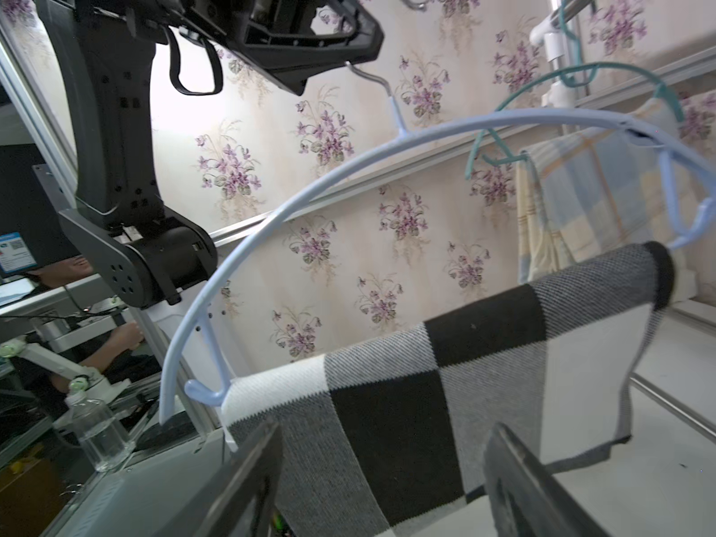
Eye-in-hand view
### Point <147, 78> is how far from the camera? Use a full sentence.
The z-distance from the camera to point <147, 78> is 30.0 cm.

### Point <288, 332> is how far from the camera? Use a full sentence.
The z-distance from the camera to point <288, 332> is 72.4 cm.

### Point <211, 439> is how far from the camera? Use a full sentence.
The z-distance from the camera to point <211, 439> is 69.5 cm.

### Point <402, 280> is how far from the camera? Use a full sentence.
The z-distance from the camera to point <402, 280> is 72.3 cm.

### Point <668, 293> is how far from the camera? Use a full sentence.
The z-distance from the camera to point <668, 293> is 17.9 cm.

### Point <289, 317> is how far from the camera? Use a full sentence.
The z-distance from the camera to point <289, 317> is 71.7 cm.

